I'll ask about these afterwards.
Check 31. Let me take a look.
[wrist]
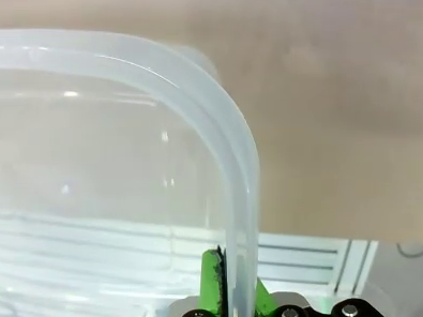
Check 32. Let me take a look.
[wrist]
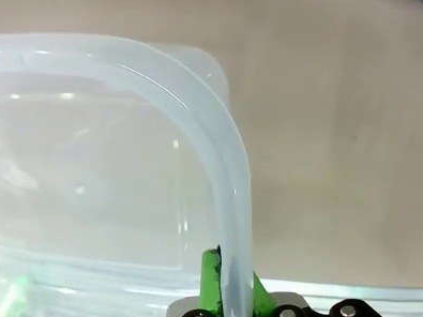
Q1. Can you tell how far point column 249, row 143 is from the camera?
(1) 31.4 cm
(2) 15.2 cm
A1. (1)

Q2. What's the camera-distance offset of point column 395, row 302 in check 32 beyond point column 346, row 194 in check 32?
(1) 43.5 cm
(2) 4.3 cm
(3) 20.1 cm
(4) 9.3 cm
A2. (3)

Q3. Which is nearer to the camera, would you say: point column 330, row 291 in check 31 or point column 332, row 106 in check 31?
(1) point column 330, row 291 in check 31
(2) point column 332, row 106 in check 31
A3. (2)

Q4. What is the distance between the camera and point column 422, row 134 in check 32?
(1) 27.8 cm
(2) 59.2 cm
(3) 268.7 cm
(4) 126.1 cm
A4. (1)

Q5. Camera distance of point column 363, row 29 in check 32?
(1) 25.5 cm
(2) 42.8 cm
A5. (1)

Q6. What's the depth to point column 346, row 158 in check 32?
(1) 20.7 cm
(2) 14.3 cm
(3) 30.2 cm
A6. (3)

